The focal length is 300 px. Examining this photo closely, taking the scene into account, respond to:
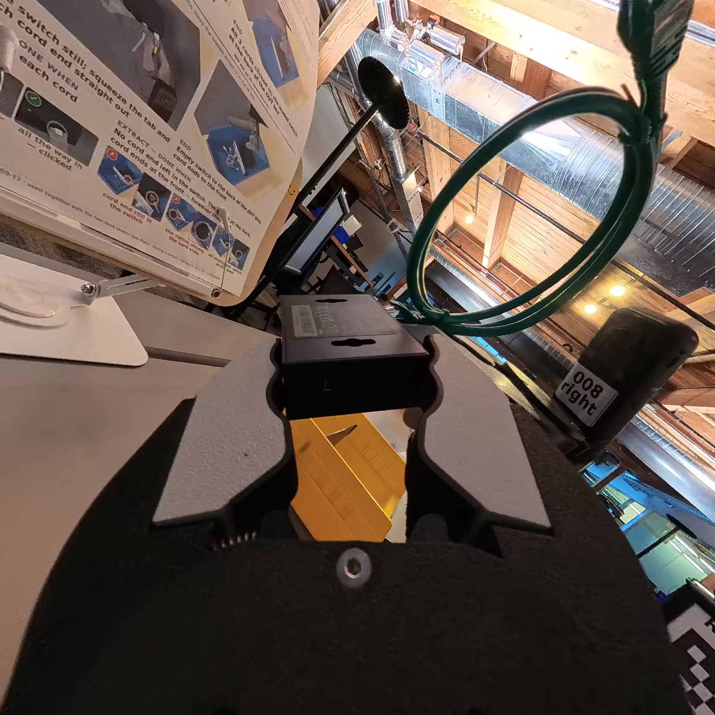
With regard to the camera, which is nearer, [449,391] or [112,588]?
[112,588]

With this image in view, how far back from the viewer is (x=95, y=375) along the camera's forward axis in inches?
12.62

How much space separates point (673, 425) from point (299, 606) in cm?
653.3

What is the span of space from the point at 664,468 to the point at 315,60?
22.069ft

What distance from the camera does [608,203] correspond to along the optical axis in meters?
2.06

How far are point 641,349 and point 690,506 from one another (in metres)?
7.54

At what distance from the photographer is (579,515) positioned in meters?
0.06

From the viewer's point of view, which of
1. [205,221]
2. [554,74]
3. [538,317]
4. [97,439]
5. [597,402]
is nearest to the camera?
[538,317]

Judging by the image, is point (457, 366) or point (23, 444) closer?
point (457, 366)

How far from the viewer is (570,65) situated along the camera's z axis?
1875 millimetres

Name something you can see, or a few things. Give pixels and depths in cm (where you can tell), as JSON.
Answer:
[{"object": "black switch", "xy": [348, 333], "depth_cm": 12.0}, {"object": "grey table", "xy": [58, 425], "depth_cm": 25.5}, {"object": "green ethernet cord", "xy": [542, 216]}]

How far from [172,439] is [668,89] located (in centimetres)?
273.7

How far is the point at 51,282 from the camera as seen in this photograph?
0.36 meters

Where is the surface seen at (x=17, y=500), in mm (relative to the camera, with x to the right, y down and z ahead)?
(-227, 96, 201)

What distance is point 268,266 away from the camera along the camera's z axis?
2677 mm

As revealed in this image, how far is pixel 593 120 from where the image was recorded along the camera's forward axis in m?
2.61

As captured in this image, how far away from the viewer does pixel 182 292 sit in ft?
7.74

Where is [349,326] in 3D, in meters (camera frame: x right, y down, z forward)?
(-0.003, -0.013, 0.125)
